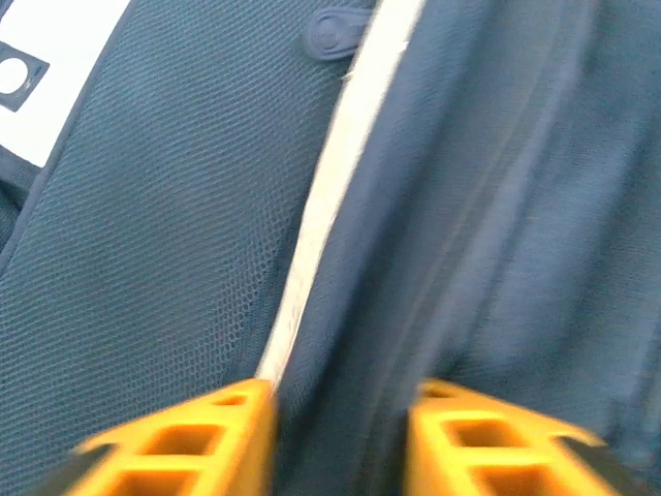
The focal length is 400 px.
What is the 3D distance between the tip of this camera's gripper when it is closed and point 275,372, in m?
0.014

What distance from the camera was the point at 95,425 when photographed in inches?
4.49

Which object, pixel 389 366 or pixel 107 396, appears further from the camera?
pixel 107 396

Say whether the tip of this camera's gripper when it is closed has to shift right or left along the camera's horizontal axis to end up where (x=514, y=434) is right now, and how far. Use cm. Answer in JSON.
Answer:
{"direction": "right", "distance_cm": 3.0}

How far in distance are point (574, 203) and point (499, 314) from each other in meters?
0.034

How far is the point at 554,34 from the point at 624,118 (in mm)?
32

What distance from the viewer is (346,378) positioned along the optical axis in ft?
0.290

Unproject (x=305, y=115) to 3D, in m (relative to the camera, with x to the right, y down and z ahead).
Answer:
(-0.006, -0.036, 0.112)

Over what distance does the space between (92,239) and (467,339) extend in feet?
0.374

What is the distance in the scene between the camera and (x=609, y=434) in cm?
8.9

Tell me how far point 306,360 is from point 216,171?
2.41 inches

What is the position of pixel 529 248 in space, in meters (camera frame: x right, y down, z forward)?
(0.049, 0.001, 0.097)

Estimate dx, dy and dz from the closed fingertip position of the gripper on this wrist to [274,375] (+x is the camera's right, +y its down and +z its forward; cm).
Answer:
(-1.3, -0.3, 0.4)

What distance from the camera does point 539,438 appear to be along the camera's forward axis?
6.2 centimetres

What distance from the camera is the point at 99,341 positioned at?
118mm

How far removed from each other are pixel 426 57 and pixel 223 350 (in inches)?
3.54

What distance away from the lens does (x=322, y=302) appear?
0.300 feet

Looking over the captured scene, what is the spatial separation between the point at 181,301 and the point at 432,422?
0.255 feet

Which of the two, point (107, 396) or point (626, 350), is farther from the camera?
point (107, 396)

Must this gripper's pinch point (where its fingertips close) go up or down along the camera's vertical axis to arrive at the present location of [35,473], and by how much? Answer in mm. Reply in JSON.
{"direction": "down", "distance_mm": 29}

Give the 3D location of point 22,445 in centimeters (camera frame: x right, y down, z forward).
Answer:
(-8.5, 5.6, 11.1)

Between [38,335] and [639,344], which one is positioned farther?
[38,335]

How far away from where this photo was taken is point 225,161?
11.7 cm

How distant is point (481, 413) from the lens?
70mm

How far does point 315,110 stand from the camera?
0.111 metres
